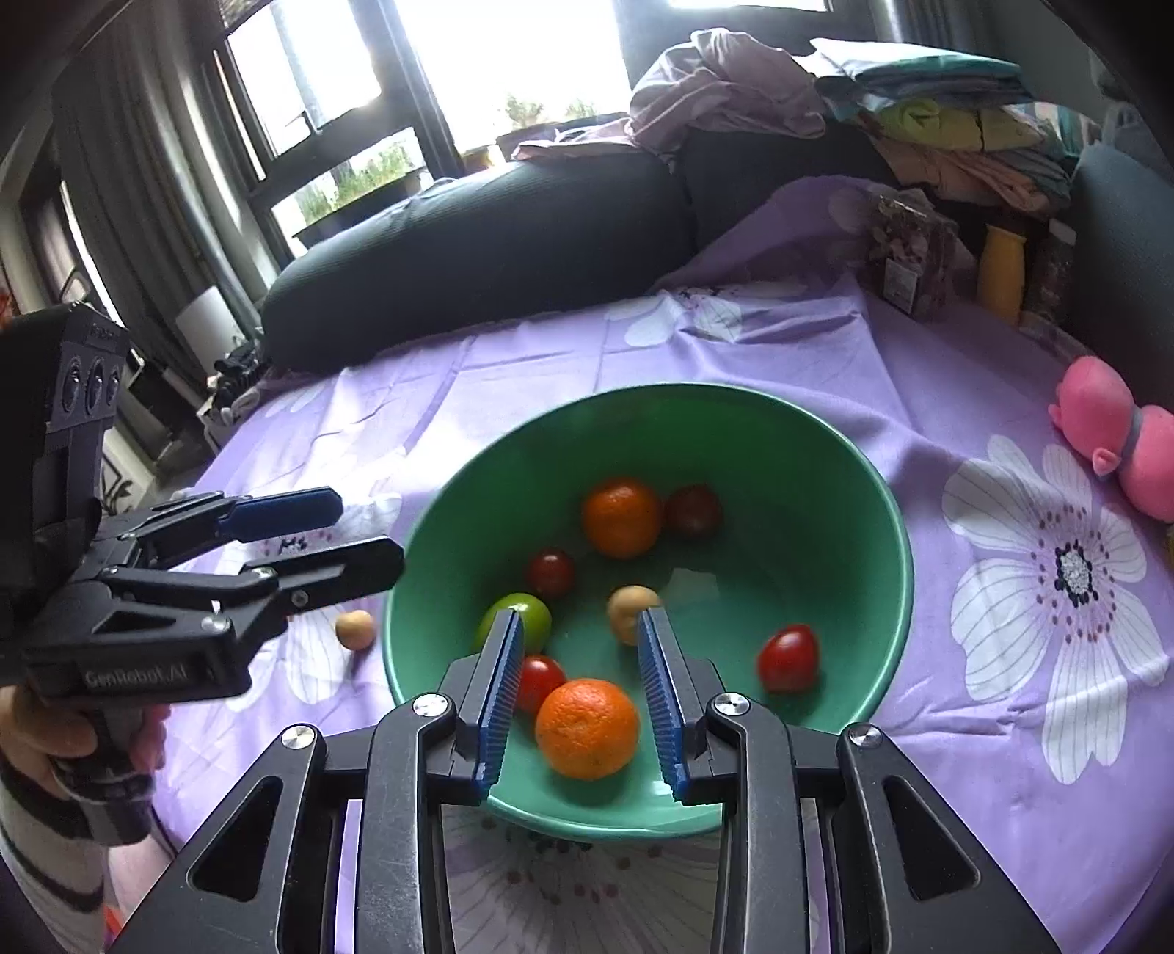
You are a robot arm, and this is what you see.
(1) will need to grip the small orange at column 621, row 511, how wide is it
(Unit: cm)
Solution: 4.2
